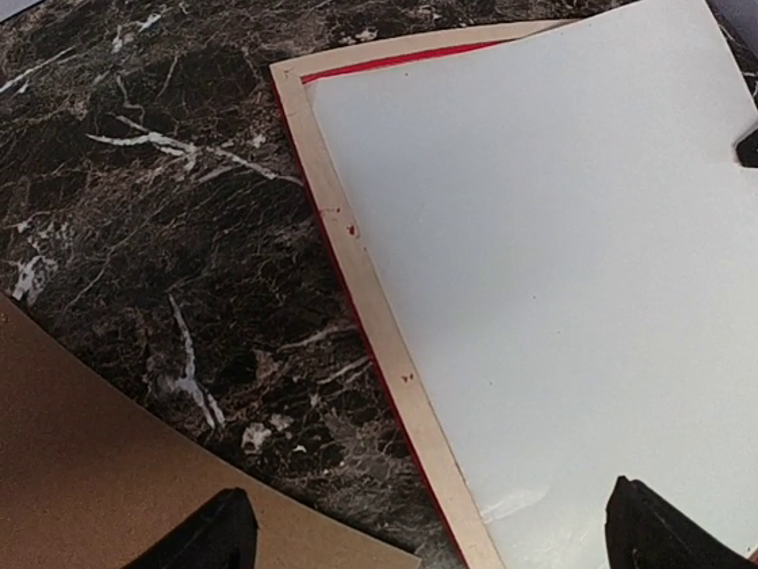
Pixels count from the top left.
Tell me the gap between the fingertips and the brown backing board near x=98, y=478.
18.9 cm
